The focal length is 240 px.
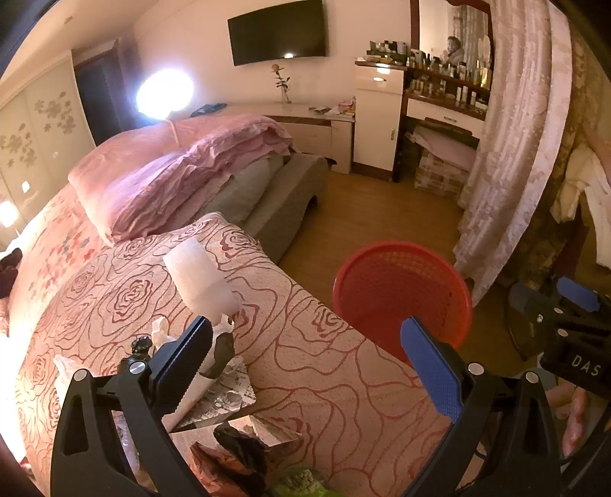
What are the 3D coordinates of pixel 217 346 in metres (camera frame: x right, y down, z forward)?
(-0.068, 0.071, 0.163)

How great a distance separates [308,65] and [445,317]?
195.7 cm

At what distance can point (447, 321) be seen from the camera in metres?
0.310

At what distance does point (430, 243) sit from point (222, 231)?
1065 mm

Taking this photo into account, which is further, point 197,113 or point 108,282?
point 197,113

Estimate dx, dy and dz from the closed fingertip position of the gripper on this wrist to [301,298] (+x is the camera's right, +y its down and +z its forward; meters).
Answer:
(-0.004, 0.013, 0.123)

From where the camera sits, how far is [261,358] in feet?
0.687

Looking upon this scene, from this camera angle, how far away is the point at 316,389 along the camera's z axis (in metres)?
0.187

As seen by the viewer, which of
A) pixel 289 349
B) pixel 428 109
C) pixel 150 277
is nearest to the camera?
pixel 289 349

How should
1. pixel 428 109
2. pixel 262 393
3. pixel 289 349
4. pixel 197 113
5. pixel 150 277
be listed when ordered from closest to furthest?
1. pixel 262 393
2. pixel 289 349
3. pixel 150 277
4. pixel 428 109
5. pixel 197 113

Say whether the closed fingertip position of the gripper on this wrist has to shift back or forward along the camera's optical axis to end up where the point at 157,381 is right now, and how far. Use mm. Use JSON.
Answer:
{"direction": "back", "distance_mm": 72}

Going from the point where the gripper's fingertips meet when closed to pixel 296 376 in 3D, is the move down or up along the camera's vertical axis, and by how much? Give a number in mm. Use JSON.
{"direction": "down", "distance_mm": 77}

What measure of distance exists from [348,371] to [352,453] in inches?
3.18

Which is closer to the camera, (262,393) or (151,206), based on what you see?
(262,393)

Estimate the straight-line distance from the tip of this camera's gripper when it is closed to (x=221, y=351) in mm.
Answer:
84

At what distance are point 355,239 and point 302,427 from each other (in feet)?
3.352

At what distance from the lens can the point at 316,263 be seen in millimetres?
1054

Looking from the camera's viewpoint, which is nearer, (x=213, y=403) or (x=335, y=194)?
(x=213, y=403)

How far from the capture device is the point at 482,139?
0.862 metres

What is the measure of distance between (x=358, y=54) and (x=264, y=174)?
127.3 cm

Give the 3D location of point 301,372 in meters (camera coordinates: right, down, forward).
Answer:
(-0.004, 0.109, 0.198)

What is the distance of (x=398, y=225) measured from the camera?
1183 mm

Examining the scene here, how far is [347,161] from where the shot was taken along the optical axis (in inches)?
59.10

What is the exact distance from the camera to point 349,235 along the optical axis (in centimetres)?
115.5

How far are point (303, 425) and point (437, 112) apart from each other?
4.690 feet

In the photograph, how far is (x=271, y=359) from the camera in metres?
0.209

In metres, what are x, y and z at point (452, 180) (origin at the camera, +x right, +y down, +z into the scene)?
(0.937, -0.469, 1.230)
